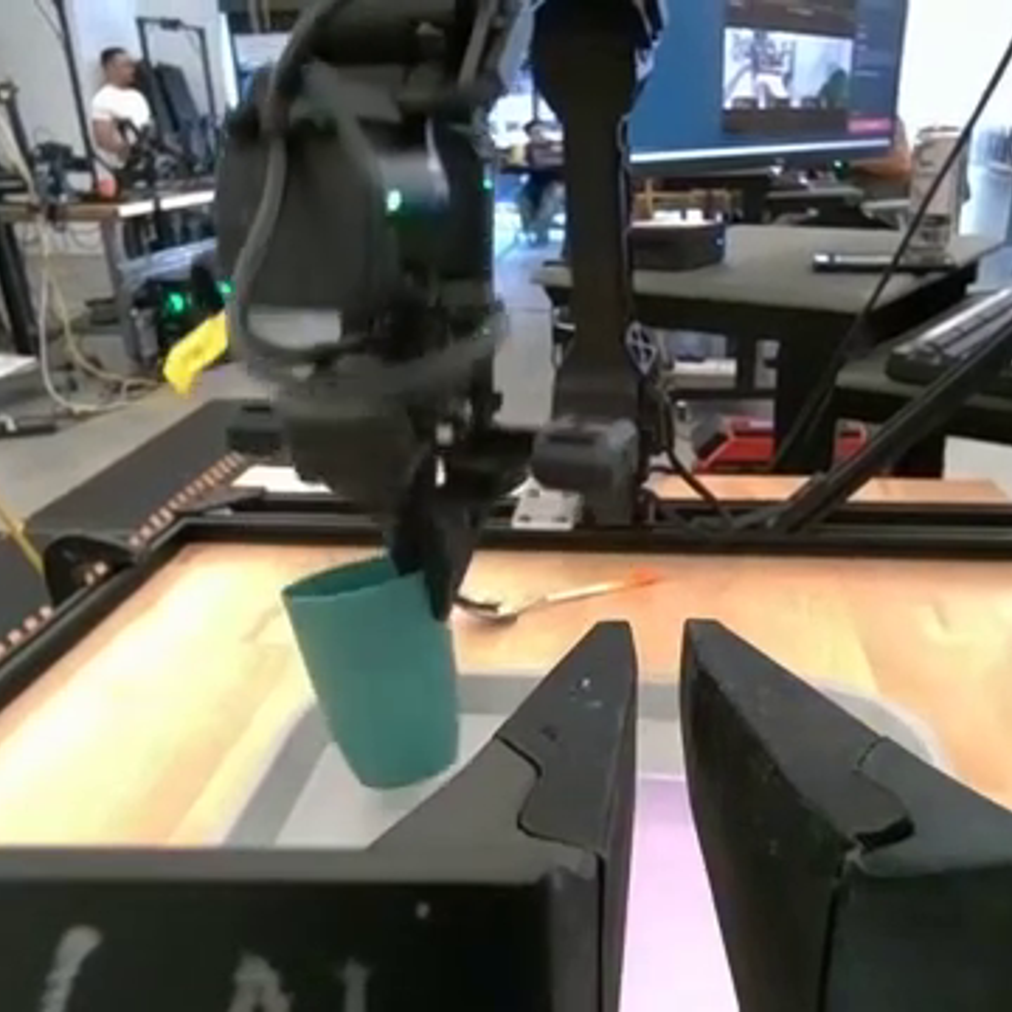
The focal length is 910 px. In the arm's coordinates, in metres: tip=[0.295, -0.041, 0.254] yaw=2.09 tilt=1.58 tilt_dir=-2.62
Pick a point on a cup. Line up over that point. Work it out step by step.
Cup: pixel (378, 650)
Spot straight below the gripper: below the image
Gap right in the image: about -0.104 m
Gap up in the image: about 0.286 m
Image right, in the arm's axes = (cos(yaw), sin(yaw)) = (cos(2.09), sin(2.09)) = (-0.496, 0.868)
Image up, in the arm's axes = (-sin(yaw), cos(yaw)) = (-0.868, -0.496)
Move = gap right * image right + gap up * image up = -0.104 * (-0.496, 0.868) + 0.286 * (-0.868, -0.496) = (-0.197, -0.232) m
New position = tip + move = (0.295, -0.041) + (-0.197, -0.232) = (0.098, -0.273) m
Distance to move = sqrt((-0.197)^2 + (-0.232)^2) = 0.304 m
Already lined up (within 0.02 m)? 0.304 >= 0.02, so no
